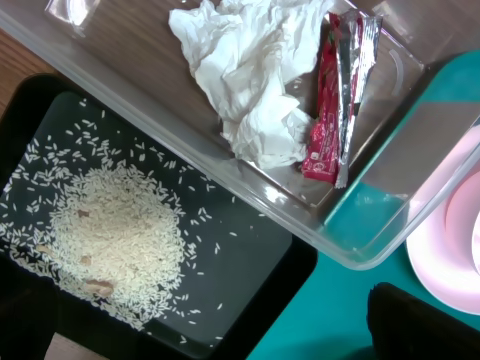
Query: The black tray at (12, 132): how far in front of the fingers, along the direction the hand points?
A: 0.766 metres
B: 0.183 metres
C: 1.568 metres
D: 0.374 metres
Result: B
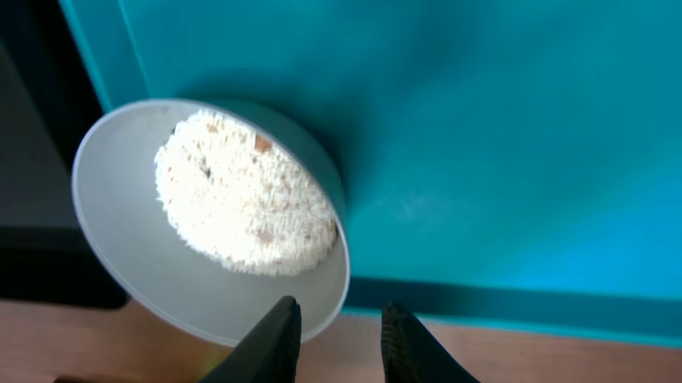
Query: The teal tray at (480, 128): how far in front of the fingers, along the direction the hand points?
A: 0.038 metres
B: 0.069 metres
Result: B
